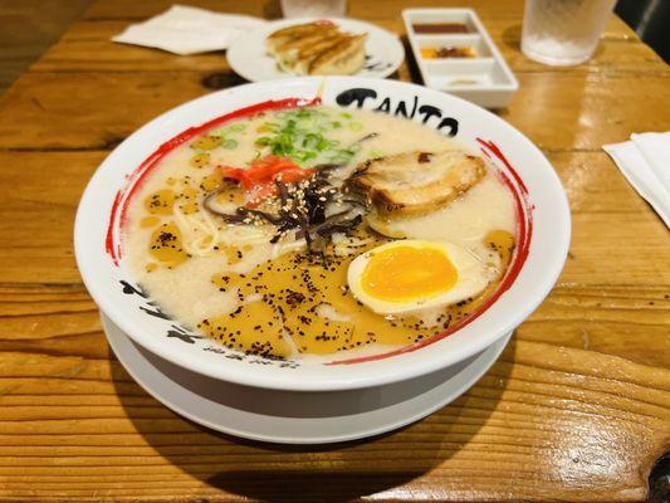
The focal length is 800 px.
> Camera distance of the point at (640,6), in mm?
817 millimeters
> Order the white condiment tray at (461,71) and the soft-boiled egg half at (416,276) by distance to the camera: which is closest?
The soft-boiled egg half
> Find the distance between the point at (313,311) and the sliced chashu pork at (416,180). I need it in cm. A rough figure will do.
10 centimeters
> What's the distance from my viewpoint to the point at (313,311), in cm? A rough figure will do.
34 centimeters
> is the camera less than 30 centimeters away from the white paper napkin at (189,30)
Nope
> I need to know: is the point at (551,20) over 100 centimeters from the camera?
Nope
